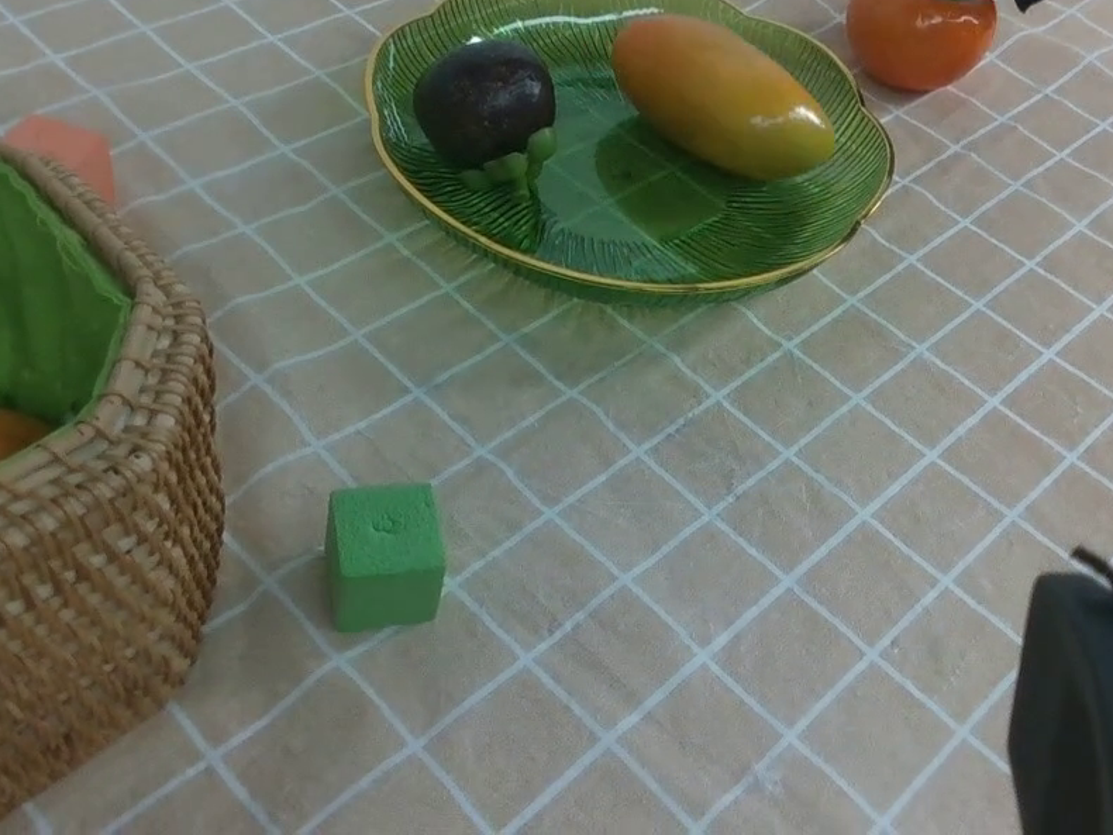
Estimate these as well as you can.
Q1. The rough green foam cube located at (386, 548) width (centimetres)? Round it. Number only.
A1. 4

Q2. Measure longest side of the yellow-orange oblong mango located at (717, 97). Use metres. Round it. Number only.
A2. 0.12

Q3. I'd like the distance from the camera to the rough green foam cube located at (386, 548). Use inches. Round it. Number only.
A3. 16

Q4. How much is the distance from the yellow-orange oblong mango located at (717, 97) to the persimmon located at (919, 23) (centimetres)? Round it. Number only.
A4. 15

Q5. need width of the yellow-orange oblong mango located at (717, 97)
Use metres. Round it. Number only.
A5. 0.06

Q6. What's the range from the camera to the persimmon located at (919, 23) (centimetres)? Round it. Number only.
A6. 68

